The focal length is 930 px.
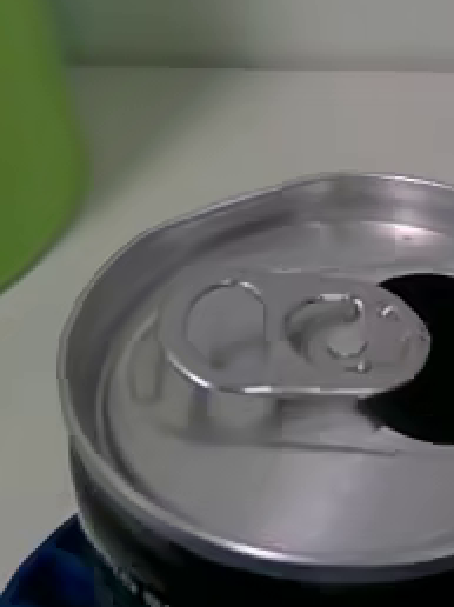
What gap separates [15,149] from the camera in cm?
26.4

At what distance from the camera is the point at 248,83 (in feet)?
1.111

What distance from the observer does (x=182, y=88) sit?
34.3 centimetres

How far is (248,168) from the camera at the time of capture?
0.973 ft

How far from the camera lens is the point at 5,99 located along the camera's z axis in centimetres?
25.8

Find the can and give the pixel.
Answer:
(349,382)

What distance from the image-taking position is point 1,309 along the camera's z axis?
0.877 feet

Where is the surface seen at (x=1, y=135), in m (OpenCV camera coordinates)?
(-0.061, -0.046, 0.258)

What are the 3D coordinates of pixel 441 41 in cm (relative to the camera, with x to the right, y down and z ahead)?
(7.6, -9.3, 31.7)

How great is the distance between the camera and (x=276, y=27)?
332 mm

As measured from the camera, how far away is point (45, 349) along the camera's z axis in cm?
25.1
